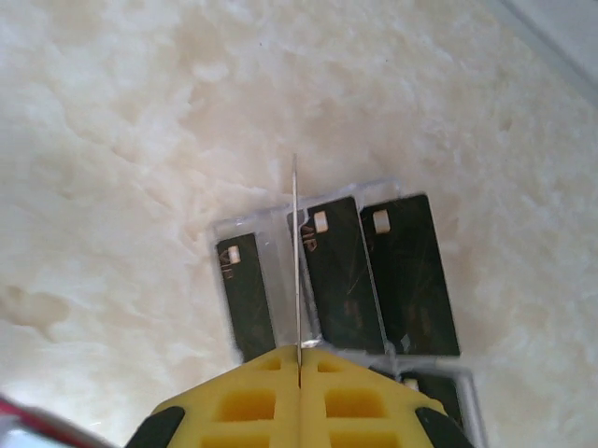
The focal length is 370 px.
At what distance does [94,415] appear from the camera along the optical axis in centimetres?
23.8

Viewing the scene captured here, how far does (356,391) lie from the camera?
0.071 meters

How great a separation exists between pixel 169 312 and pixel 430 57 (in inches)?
11.88

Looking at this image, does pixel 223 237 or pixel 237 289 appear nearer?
pixel 237 289

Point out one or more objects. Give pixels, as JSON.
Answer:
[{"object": "clear tray", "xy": [271, 224]}, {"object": "card holder", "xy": [288, 257]}]

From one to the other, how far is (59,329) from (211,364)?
0.102 metres

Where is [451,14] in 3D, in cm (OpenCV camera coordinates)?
(13.9, -19.5, 33.2)

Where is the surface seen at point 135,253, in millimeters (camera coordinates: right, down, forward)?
(-113, 18, 253)

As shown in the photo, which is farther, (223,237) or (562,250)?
(562,250)

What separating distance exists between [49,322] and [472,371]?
32.2 cm

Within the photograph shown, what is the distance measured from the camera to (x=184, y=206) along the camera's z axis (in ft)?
0.862

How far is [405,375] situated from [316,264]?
0.253 ft

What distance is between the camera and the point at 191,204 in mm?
264

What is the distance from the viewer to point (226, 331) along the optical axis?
0.262 m

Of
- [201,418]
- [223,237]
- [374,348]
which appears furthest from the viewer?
[223,237]

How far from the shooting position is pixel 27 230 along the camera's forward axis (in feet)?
0.781

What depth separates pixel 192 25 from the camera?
0.275 m

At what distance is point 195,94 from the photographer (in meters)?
0.271
